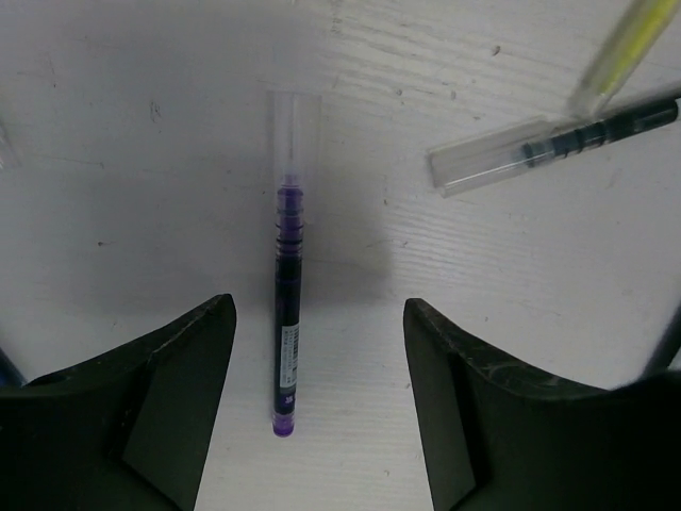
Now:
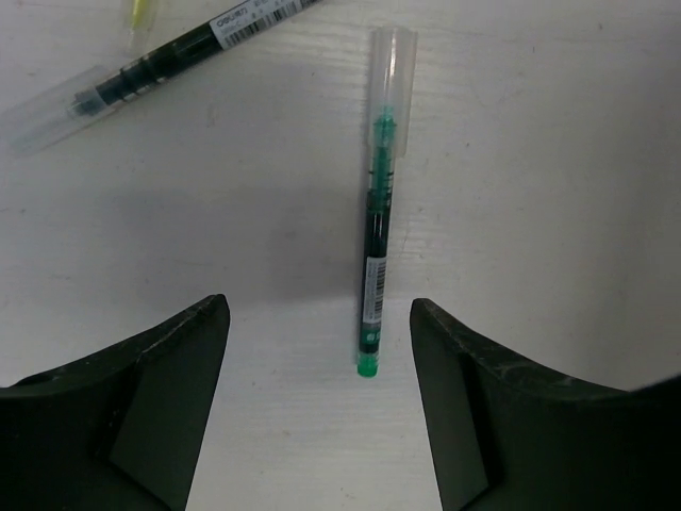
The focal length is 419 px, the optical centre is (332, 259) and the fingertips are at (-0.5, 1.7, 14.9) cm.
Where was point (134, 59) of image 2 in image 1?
[589, 121]
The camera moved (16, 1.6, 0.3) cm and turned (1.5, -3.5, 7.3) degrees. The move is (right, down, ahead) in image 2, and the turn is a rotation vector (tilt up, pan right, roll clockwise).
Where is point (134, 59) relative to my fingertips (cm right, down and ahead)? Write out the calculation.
Match in image 1: (589, 121)
Lens distortion: small
Without the rotation = (589, 121) rotated by (-1.5, 3.5, -7.3) degrees = (603, 94)
Parallax in x = 603 - 134 = 469 px
Pixels from centre = 603 - 332 = 271 px
Depth = (focal length * move right - pixels from centre * move ahead) / parallax = (419 * 16 - 271 * 0.3) / 469 = (6704 - 81.3) / 469 = 6622.7 / 469 = 14.1 cm
Right of the camera = (x - centre x) * depth / focal length = (134 - 332) * 14.1 / 419 = -6.7 cm
Down from the camera = (y - centre y) * depth / focal length = (59 - 259) * 14.1 / 419 = -6.7 cm
From the fingertips = (right, down, depth) - fingertips = (-6.7, -6.7, 14.1) - (-0.5, 1.7, 14.9) = (-6.2, -8.4, -0.8) cm
Would the fingertips close on that exact spot? no
